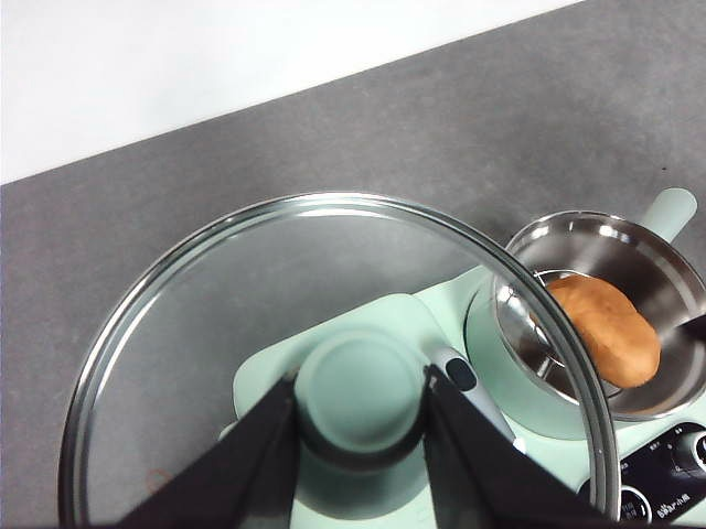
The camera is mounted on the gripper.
What distance is the potato at (605, 330) from the camera at (millimeters)? Number only. -> 341
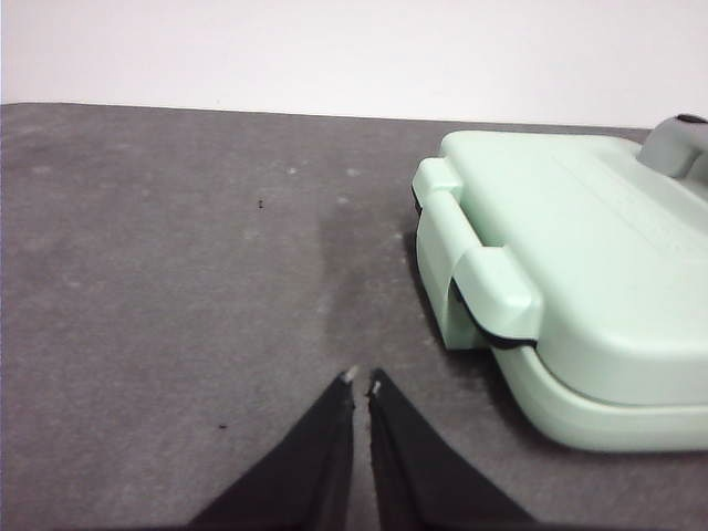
What distance is the griddle cover at (575, 266) from the camera at (millimeters)? Number only. -> 235
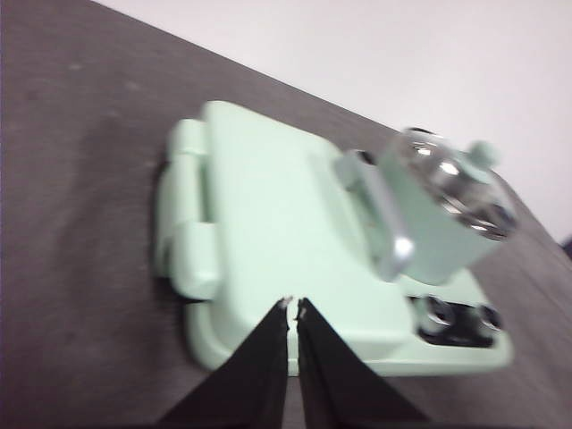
What distance is the small steamer at (438, 223) from the camera at (millimeters)? Number only. -> 382
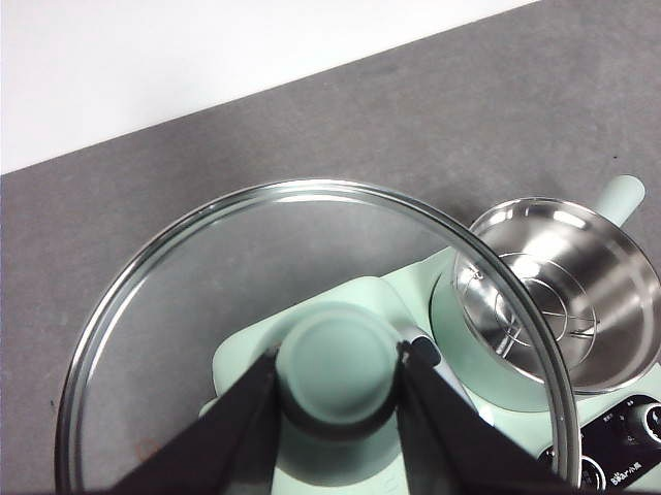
What distance is pixel (584, 23) from the camera at (millimeters)? Number only. -> 715
